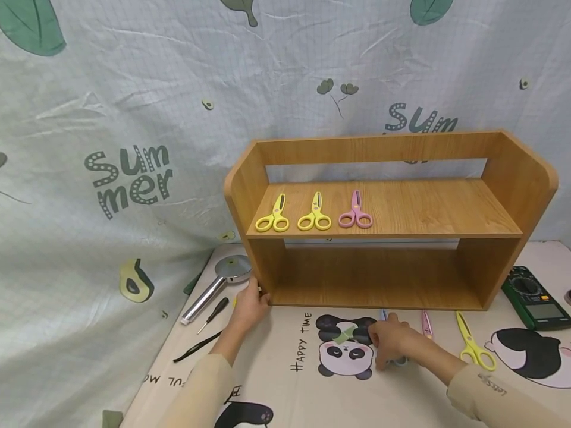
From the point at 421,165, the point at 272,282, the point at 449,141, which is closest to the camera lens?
the point at 449,141

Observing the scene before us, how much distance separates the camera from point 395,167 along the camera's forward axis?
0.623 metres

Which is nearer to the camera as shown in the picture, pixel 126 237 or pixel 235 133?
pixel 126 237

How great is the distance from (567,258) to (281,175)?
2.477 feet

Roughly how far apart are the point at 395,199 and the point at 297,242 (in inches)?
14.63

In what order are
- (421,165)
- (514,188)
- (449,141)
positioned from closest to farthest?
(514,188) → (449,141) → (421,165)

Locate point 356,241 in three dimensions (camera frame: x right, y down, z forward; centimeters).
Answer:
(20.5, 9.0, 80.5)

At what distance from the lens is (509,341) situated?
0.524m

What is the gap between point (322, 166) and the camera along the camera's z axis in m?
0.647

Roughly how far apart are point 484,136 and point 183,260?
0.725 metres

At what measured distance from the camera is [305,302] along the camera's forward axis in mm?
671

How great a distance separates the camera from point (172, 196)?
0.603 m

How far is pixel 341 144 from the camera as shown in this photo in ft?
1.867

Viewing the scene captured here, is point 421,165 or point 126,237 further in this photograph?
point 421,165

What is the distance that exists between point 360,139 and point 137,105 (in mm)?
393

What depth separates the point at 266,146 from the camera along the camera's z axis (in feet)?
1.996

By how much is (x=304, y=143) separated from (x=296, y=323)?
17.25 inches

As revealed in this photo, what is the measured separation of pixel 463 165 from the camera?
0.600 m

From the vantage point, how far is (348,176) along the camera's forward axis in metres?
0.668

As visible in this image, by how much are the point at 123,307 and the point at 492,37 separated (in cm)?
80.0

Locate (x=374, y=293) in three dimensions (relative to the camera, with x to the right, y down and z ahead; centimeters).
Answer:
(21.2, 20.9, 65.6)

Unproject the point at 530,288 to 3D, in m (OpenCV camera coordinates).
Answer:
(0.546, 0.184, 0.579)

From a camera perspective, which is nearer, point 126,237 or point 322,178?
point 126,237
